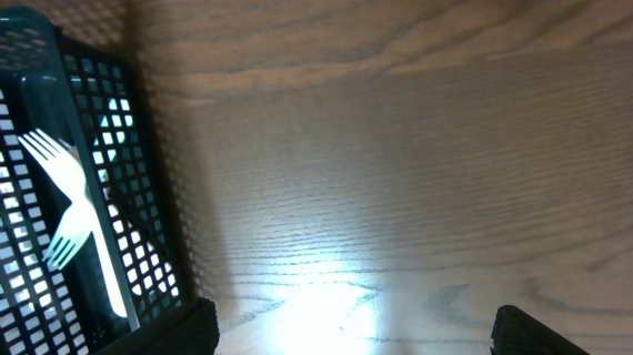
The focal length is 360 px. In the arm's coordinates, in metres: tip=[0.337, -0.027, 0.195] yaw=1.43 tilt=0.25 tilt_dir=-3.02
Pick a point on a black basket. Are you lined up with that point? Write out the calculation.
Black basket: at (70, 93)
Spot straight below the gripper: (369, 193)
Offset right in the image ≈ -0.181 m
Offset up in the image ≈ 0.072 m
Image right, in the arm's axes = (cos(yaw), sin(yaw)) = (cos(1.43), sin(1.43)) = (0.140, 0.990)
Image up, in the arm's axes = (-sin(yaw), cos(yaw)) = (-0.990, 0.140)
Move = offset right × image right + offset up × image up = -0.181 × (0.140, 0.990) + 0.072 × (-0.990, 0.140) = (-0.097, -0.169) m
Target = tip + move = (0.337, -0.027) + (-0.097, -0.169) = (0.240, -0.196) m
Distance to move = √((-0.097)² + (-0.169)²) = 0.195 m
Lined up (within 0.02 m)? 0.195 ≥ 0.02, so no
